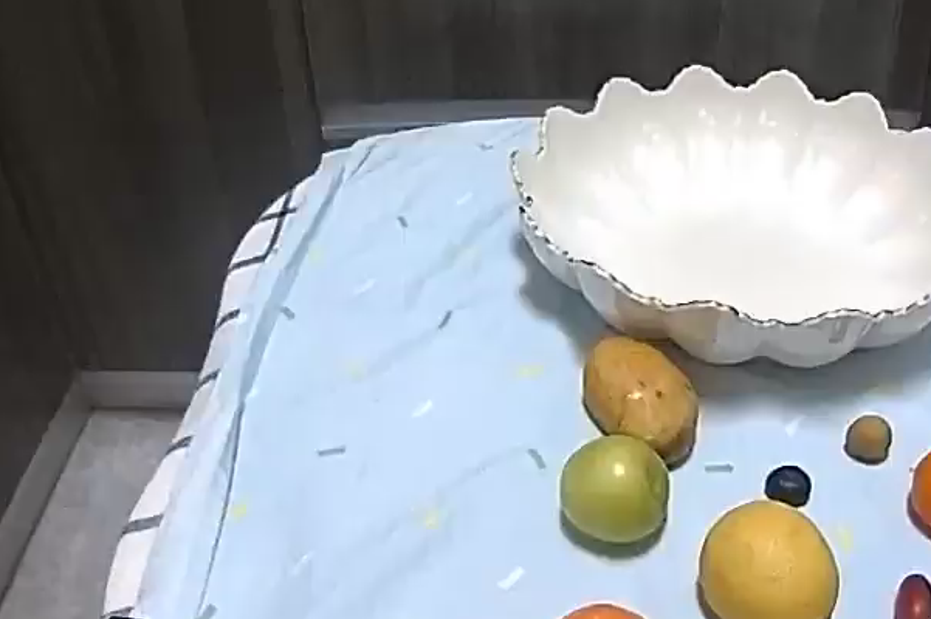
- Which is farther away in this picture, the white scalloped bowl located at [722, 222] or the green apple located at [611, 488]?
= white scalloped bowl
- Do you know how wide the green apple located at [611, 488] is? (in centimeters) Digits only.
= 5
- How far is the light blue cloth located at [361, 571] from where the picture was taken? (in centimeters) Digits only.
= 40
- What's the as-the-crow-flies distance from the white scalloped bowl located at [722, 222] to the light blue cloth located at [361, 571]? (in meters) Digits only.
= 0.34
